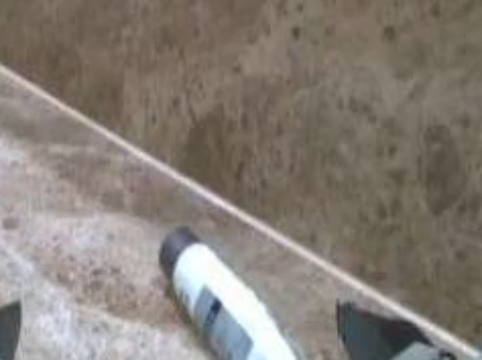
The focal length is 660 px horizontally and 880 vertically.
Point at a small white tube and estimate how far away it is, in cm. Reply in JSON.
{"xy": [232, 320], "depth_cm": 26.9}
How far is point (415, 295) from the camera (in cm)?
30.0
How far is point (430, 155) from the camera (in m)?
0.284
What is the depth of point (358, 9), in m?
0.295
